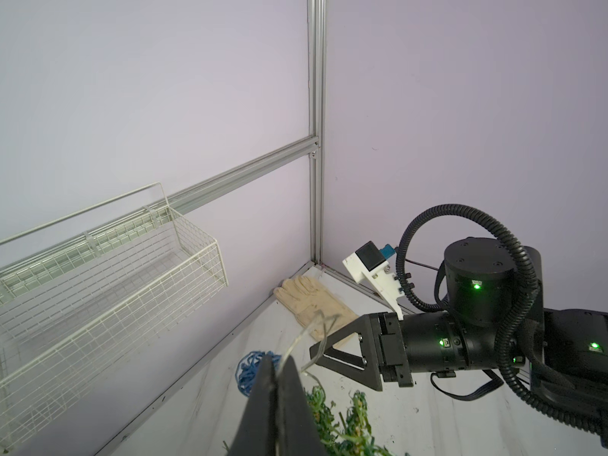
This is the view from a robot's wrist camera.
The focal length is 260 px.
Query: For this image, determine the depth of point (188, 330). Reply in plain English.
Result: It's about 57.3 cm away.
Query: am i right that point (532, 92) is further from camera than point (379, 414)
(Y/N)
Result: N
Query: How far would I have to move to get from point (447, 121) to point (247, 145) in a straight line? Reply in plain English.
Result: Around 39.9 cm, point to point.
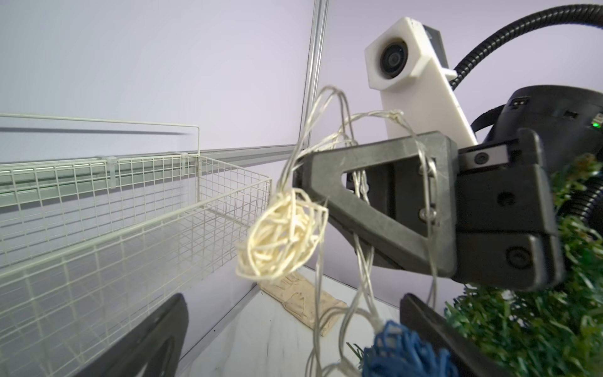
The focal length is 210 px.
Query: For this image, determine the depth of point (357, 158). Reply in plain English.
Result: It's about 9.1 cm away.
Query: am i right that point (195, 310) is further from camera than point (503, 144)
(Y/N)
Result: Y
Query: How far would I have to move to get from point (255, 163) to point (195, 310) in a straight line? Reply in plain English.
Result: Around 33.2 cm, point to point.
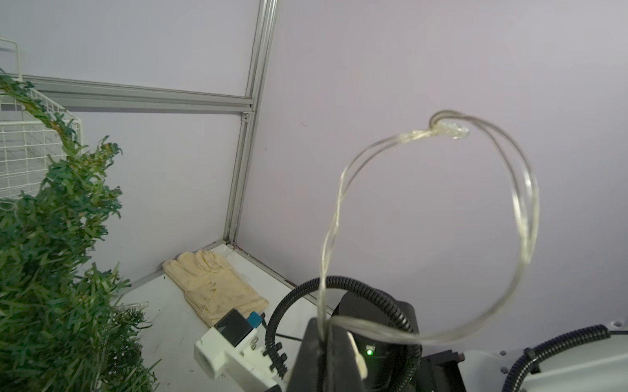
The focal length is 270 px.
Query: For this image, determine the depth of point (247, 143). Reply in plain English.
Result: It's about 77.0 cm away.
Query: am i right that point (532, 38) is further from camera than point (553, 360)
(Y/N)
Result: Y
Query: How far would I have to move to get from point (232, 251) to point (247, 143) in a straight line? Reply in plain English.
Result: Around 29.0 cm, point to point.
